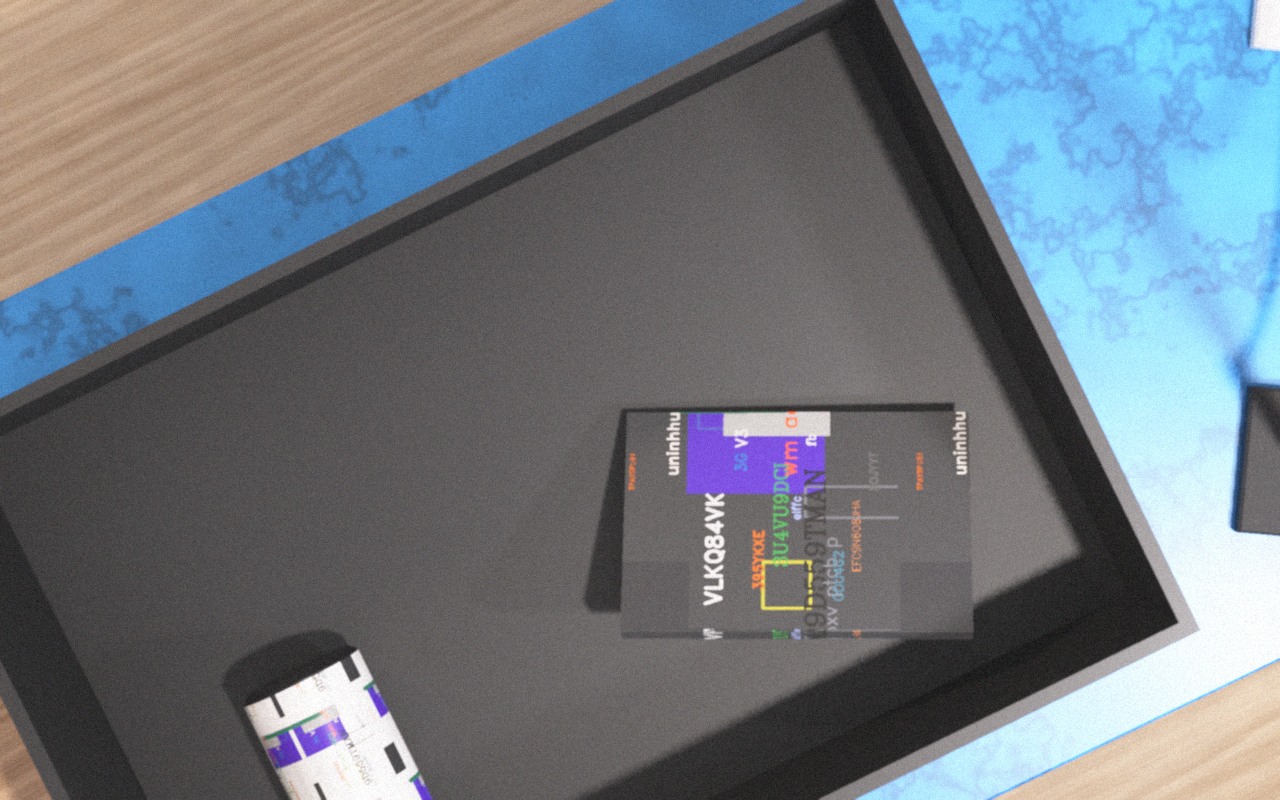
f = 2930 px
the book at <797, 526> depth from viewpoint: 6 ft
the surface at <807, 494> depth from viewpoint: 6 ft
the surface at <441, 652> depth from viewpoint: 6 ft
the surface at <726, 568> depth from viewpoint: 6 ft
